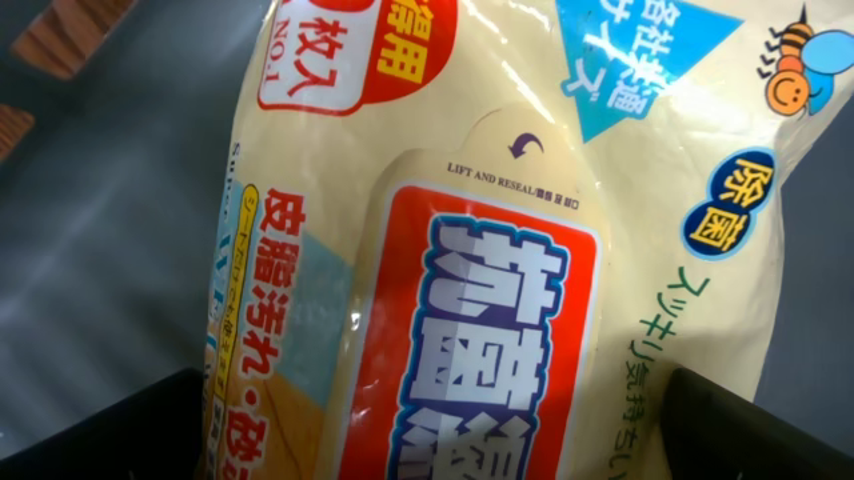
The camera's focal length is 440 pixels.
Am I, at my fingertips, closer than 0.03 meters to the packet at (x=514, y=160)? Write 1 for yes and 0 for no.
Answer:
0
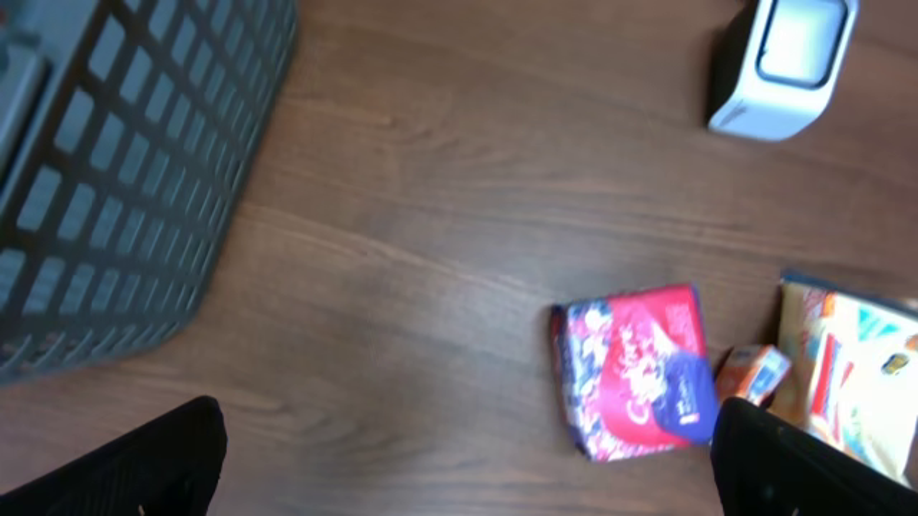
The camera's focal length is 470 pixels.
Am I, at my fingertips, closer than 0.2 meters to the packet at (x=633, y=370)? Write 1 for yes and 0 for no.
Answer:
0
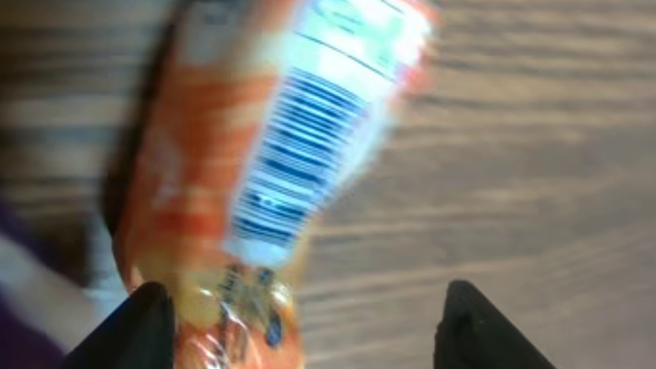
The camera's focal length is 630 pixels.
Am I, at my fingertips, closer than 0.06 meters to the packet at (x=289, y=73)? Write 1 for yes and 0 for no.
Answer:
1
